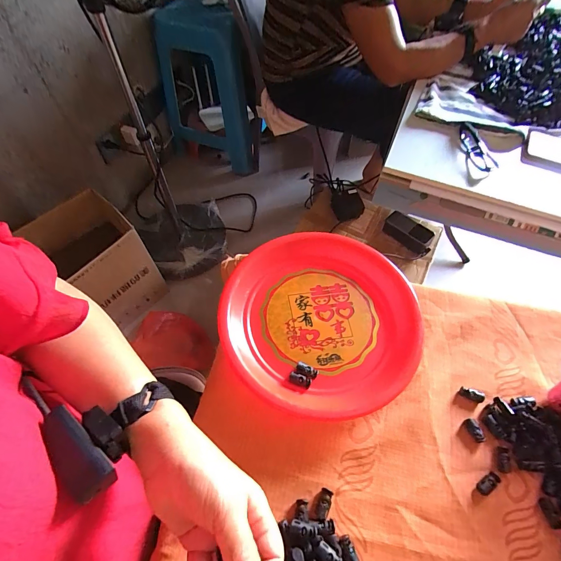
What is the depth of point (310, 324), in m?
0.421
